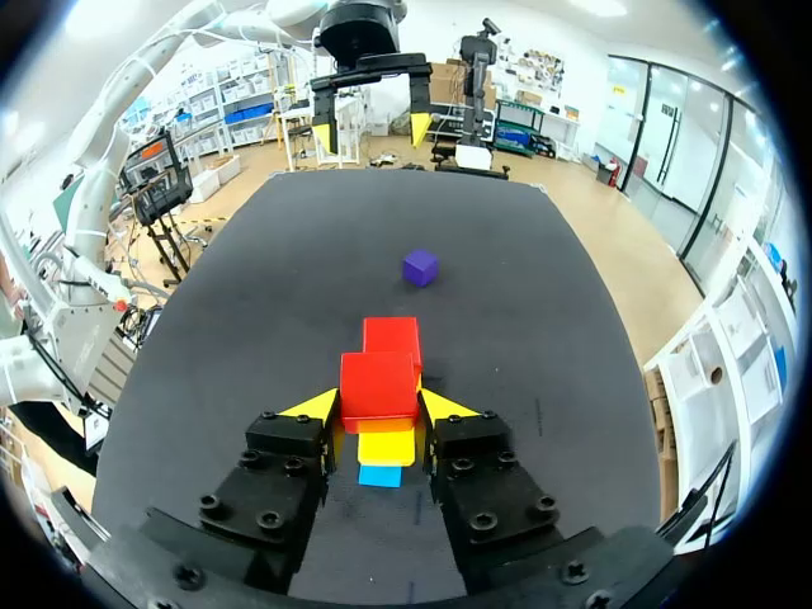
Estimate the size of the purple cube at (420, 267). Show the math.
Physical size ≈ 4.4 cm
Endpoints: (403, 259), (435, 275)
Size in pixels = √((435 − 403)² + (275 − 259)²) = 36 px
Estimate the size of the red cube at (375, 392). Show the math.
Physical size ≈ 3.0 cm
Endpoints: (340, 393), (415, 391)
Size in pixels = √((415 − 340)² + (393 − 391)²) = 75 px
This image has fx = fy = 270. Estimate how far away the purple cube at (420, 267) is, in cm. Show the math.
Depth = focal length × physical size / size in pixels = 270 × 4.4 / 36 = 33.0 cm
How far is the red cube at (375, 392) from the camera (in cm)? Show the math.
Depth = focal length × physical size / size in pixels = 270 × 3.0 / 75 = 10.8 cm
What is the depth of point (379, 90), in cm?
299.8
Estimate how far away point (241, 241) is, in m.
0.40
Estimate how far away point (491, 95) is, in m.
2.60
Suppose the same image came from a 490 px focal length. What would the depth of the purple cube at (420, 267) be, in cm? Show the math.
Depth = focal length × physical size / size in pixels = 490 × 4.4 / 36 = 59.9 cm
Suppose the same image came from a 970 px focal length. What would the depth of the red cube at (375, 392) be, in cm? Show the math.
Depth = focal length × physical size / size in pixels = 970 × 3.0 / 75 = 38.8 cm
